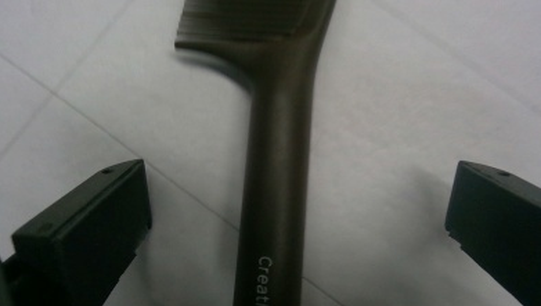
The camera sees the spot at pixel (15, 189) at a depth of 0.098 meters.
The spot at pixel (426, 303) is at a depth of 0.099 meters.
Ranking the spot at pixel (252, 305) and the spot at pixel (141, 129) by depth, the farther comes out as the spot at pixel (141, 129).
